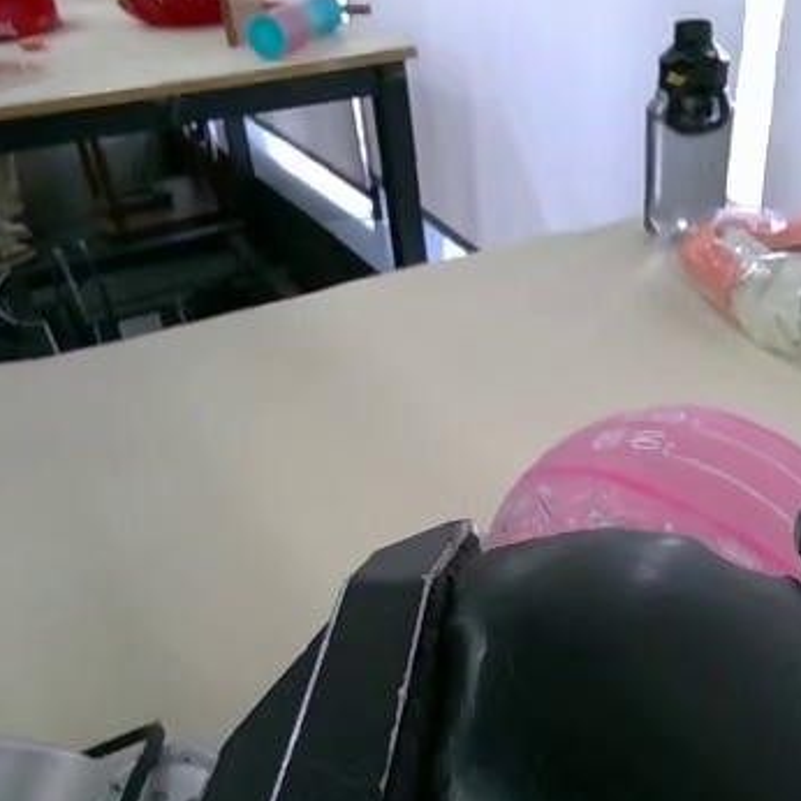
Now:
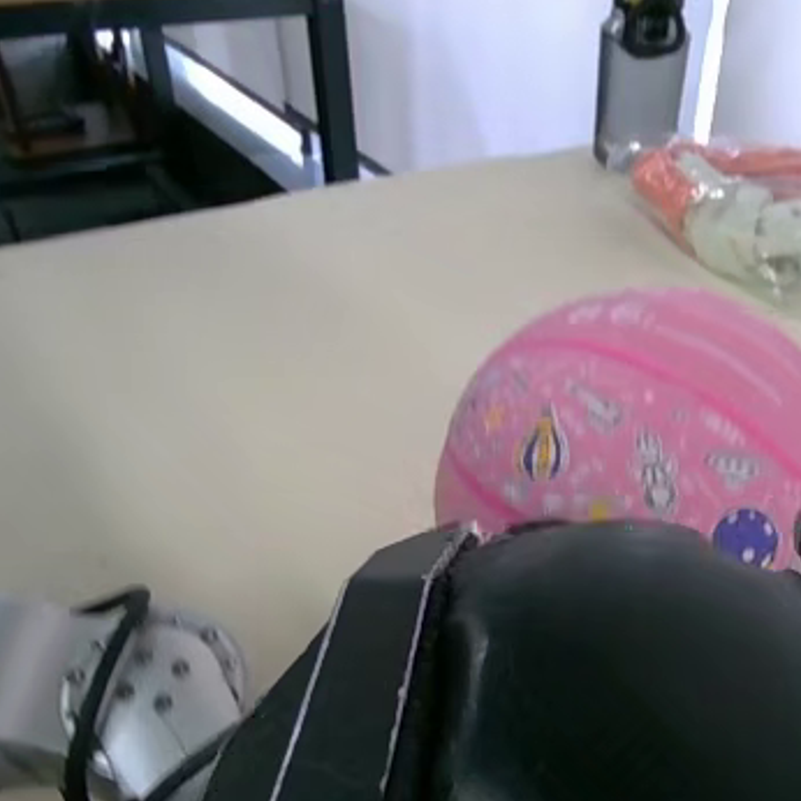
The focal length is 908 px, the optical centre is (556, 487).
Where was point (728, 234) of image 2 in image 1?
[773, 311]
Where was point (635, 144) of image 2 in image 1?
[682, 222]
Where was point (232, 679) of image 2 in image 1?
out of view
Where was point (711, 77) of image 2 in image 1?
[761, 145]
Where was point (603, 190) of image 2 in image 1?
[652, 265]
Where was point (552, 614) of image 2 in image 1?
on the gripper
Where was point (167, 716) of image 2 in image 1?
out of view
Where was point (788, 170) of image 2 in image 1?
out of view
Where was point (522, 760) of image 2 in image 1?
on the gripper
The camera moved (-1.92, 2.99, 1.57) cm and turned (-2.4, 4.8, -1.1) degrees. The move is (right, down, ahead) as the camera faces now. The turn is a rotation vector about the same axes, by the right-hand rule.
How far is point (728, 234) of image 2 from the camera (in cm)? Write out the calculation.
Same point in image 1: (773, 311)
Lens distortion: small
Corrected for the turn = (773, 311) rotated by (2.4, -4.8, 1.1) degrees = (699, 278)
Disparity in y = 278 - 234 = 44 px
Pixels from centre = 278 - 487 = -209 px
Depth = (focal length × move down - pixels from centre × move ahead) / disparity = (908 × 2.99 - (-209) × 1.57) / 44 = (2714.92 - (-328.13)) / 44 = 3043.05 / 44 = 69.2 cm
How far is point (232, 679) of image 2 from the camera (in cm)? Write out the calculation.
Same point in image 1: out of view, so can't triangulate
Estimated depth ≈ 29.1 cm
